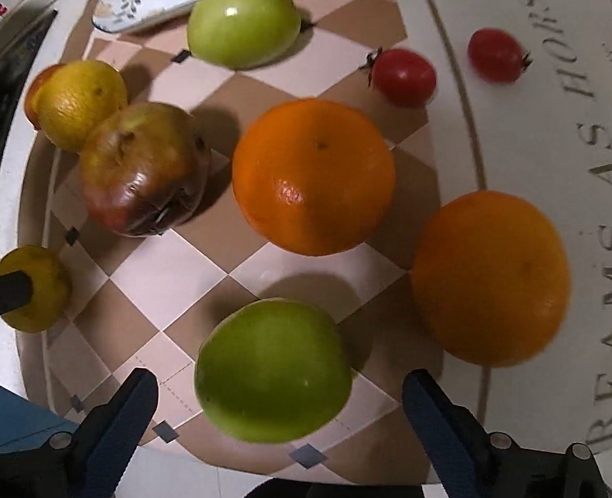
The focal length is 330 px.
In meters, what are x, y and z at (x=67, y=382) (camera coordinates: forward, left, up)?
(0.171, 0.170, -0.091)

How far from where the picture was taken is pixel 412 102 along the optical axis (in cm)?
13.6

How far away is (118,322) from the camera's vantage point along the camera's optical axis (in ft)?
0.546

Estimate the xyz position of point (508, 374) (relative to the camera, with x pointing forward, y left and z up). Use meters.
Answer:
(0.123, -0.096, -0.055)

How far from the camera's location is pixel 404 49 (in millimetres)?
129

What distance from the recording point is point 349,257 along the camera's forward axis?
0.145 meters

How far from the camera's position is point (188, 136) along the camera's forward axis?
0.124 m

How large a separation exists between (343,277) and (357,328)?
0.024 meters

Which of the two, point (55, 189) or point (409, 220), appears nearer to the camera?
point (409, 220)

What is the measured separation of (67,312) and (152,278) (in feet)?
0.275

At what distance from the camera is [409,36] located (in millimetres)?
153

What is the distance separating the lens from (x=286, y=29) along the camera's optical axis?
0.138 meters

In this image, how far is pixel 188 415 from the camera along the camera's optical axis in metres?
0.150

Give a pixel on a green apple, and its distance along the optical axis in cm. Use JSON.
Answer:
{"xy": [274, 370], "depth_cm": 9.7}

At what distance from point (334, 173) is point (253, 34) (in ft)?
0.299

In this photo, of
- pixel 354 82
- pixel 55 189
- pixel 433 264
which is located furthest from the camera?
pixel 55 189

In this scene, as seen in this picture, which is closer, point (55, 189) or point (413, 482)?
point (413, 482)

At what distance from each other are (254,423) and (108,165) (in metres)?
0.115
